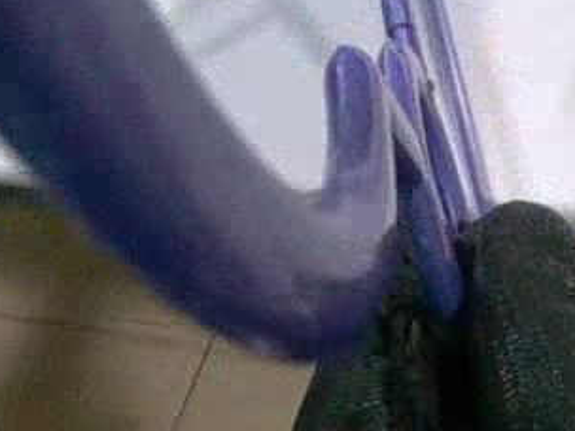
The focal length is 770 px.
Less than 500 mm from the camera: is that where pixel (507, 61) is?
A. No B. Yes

B

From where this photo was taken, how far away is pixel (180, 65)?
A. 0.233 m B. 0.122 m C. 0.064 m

C

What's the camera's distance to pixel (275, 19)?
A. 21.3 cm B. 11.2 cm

A

